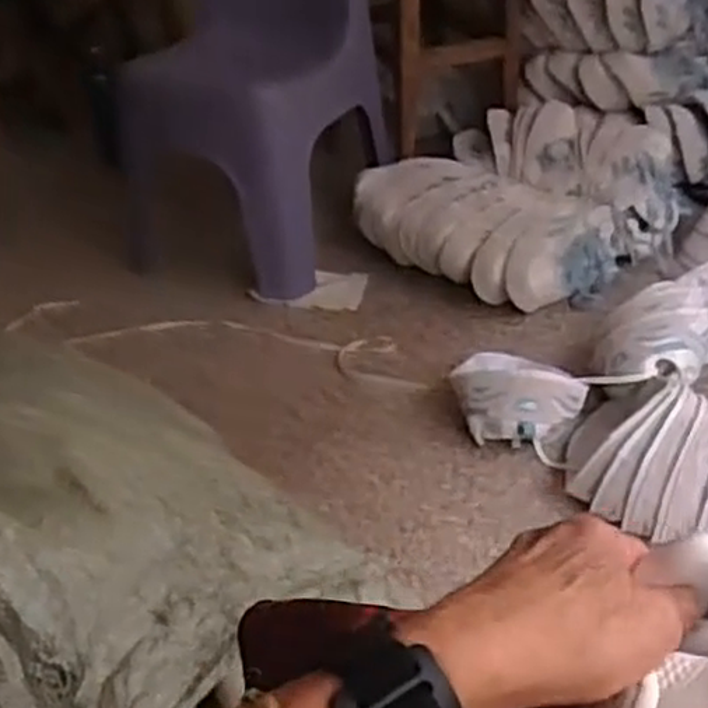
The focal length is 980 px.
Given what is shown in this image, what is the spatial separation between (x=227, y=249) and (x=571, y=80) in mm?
670

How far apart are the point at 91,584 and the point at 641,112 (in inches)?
54.48

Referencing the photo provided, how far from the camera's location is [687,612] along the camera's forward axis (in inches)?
14.83

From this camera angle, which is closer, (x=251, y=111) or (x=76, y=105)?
(x=251, y=111)

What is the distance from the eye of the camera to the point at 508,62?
1.789 m

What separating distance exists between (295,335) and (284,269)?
150 millimetres

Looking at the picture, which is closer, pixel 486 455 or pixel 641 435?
pixel 641 435

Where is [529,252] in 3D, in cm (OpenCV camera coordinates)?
(25.8, -14.6, 145.4)

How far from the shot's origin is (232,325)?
152.4 centimetres

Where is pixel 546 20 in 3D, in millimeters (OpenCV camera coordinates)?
(326, -557, 1720)

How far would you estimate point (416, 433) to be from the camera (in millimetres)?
1275

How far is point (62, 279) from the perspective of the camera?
1.661 meters

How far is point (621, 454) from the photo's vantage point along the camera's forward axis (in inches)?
41.59

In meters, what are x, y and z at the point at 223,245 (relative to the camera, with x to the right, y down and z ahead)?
(-0.214, -0.174, 1.641)

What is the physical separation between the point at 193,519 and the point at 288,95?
34.70 inches

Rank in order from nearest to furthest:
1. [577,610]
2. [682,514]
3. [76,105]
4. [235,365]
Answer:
1. [577,610]
2. [682,514]
3. [235,365]
4. [76,105]

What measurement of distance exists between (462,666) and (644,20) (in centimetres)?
156.2

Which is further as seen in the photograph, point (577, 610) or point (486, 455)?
point (486, 455)

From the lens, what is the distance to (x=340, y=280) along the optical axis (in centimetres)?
162.5

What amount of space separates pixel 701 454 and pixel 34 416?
660 millimetres

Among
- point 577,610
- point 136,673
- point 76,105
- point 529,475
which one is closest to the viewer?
point 577,610

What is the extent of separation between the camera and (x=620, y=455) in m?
1.057

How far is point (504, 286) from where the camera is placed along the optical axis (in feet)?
4.751
